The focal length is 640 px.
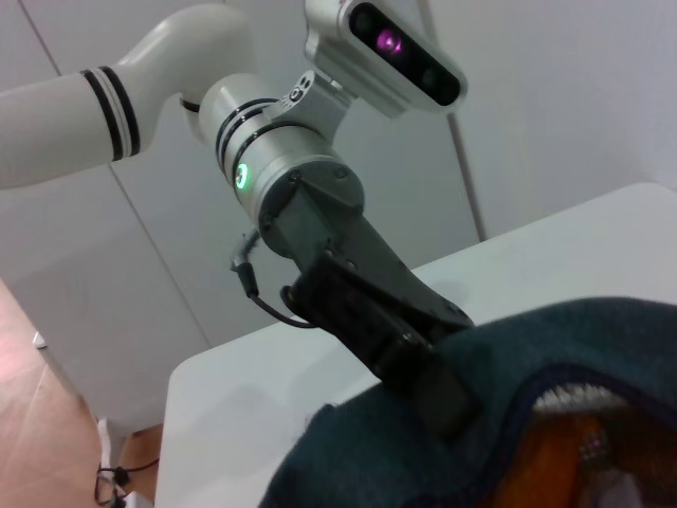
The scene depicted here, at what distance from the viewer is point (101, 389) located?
1.711 m

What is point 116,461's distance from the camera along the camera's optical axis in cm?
172.2

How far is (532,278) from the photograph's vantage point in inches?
25.59

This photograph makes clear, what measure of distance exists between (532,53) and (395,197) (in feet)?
2.240

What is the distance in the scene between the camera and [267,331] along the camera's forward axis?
0.727 metres

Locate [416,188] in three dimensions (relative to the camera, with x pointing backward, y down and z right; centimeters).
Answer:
(-147.2, -15.4, 16.2)

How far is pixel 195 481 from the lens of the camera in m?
0.564

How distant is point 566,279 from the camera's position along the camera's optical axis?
630 millimetres

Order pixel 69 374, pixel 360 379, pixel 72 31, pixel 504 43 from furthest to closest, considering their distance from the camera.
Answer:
pixel 69 374 > pixel 72 31 > pixel 504 43 > pixel 360 379

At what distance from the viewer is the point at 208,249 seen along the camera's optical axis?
4.916 ft

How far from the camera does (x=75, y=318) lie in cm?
158.7

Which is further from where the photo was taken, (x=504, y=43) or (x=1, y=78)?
(x=1, y=78)

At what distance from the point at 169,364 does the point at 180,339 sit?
9.0 centimetres

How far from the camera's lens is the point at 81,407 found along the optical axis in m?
1.990

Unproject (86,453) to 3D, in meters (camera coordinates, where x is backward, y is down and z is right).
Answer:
(-1.797, 0.550, -0.721)

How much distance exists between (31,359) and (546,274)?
7.170 feet

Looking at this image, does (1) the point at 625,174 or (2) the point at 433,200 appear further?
(2) the point at 433,200

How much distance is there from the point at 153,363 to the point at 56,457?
453mm

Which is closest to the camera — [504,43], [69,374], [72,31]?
[504,43]

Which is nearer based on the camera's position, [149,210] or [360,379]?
[360,379]

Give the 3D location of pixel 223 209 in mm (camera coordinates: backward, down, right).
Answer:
(-1449, -106, -276)

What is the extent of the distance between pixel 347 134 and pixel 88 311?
0.772 metres

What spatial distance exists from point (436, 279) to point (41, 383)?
1.901 meters
